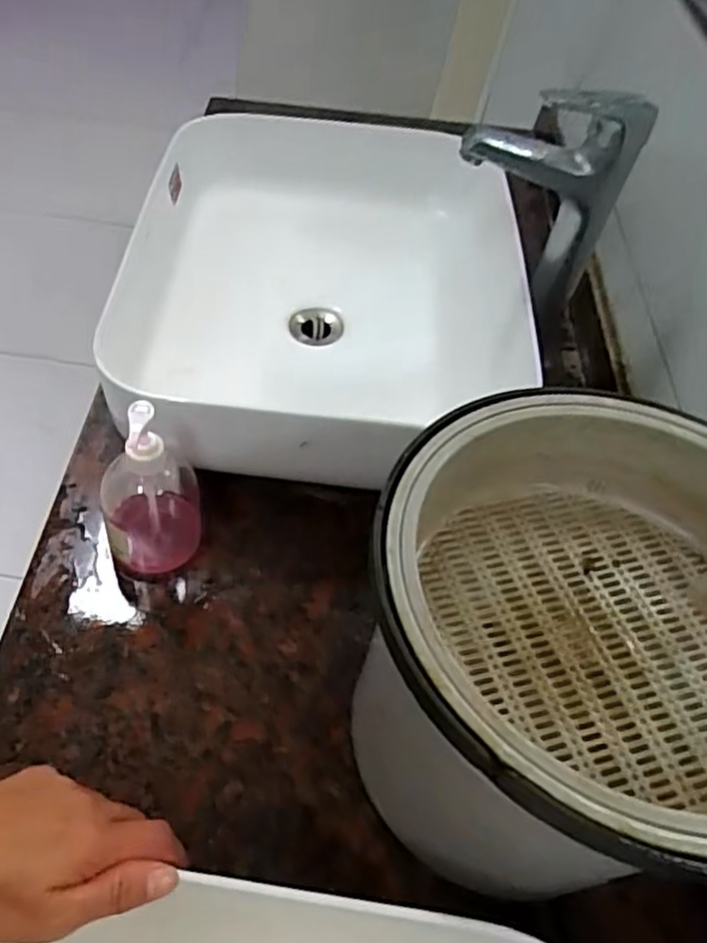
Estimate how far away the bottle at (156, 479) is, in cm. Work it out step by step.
Opposite edges: (132, 402), (175, 571)
True span ~ 14.8 cm
Span in the image = sqrt((175 - 132)**2 + (571 - 402)**2) = 174 px
Focal length ~ 720 px
Distance from the camera = focal length * true span / span in the image = 720 * 14.8 / 174 = 61.2 cm
